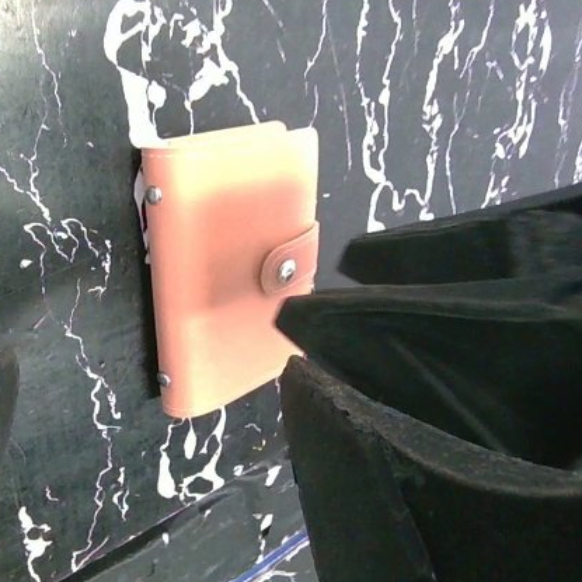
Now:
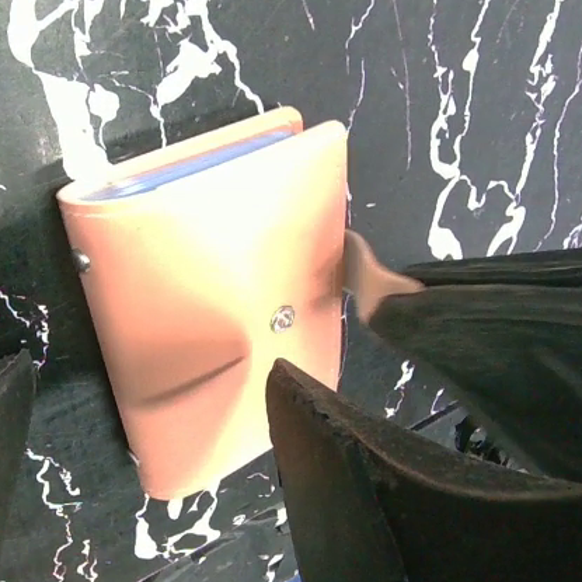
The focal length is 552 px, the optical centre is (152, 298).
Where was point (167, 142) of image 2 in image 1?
[194, 129]
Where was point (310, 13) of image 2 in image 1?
[282, 50]
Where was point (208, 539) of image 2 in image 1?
[214, 486]
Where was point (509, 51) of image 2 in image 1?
[408, 93]
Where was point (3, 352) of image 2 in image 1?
[78, 275]
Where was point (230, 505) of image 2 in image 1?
[232, 453]
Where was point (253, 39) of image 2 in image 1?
[247, 63]
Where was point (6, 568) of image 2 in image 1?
[60, 485]
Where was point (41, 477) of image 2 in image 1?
[94, 396]
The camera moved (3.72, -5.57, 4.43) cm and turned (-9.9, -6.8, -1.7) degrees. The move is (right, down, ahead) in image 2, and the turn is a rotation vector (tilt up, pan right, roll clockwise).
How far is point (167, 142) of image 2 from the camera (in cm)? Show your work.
In image 1: (194, 129)
Lens distortion: small
With the camera's turn undone = (194, 129) rotated by (9.9, 6.8, 1.7) degrees = (274, 16)
Parallax in y = 16 - 142 = -126 px
Pixels from centre = 16 - 298 = -282 px
Depth = (focal length * move down - pixels from centre * move ahead) / parallax = (552 * (-5.57) - (-282) * 4.43) / (-126) = (-3074.64 - (-1249.26)) / (-126) = -1825.38 / (-126) = 14.5 cm
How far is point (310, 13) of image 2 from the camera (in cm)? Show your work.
In image 1: (282, 50)
Lens distortion: small
With the camera's turn undone = (282, 50) rotated by (9.9, 6.8, 1.7) degrees = (381, -83)
Parallax in y = -83 - 13 = -96 px
Pixels from centre = -83 - 298 = -381 px
Depth = (focal length * move down - pixels from centre * move ahead) / parallax = (552 * (-5.57) - (-381) * 4.43) / (-96) = (-3074.64 - (-1687.83)) / (-96) = -1386.81 / (-96) = 14.4 cm
